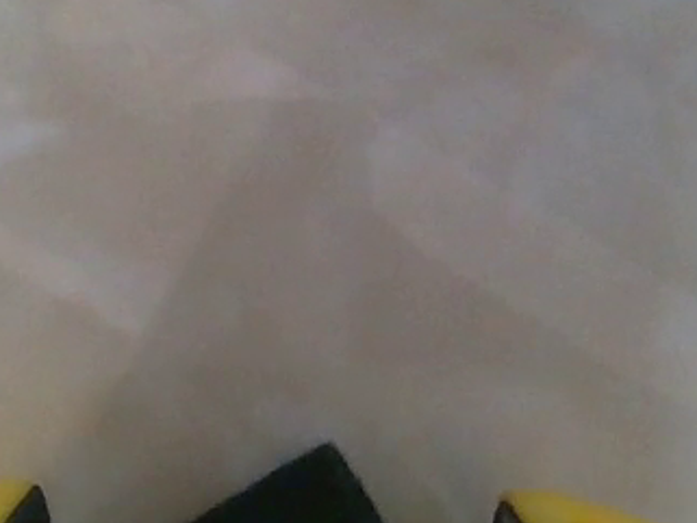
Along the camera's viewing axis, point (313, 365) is 0.096 metres out.
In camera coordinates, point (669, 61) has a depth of 0.098 metres.
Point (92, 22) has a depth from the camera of 0.090 metres.
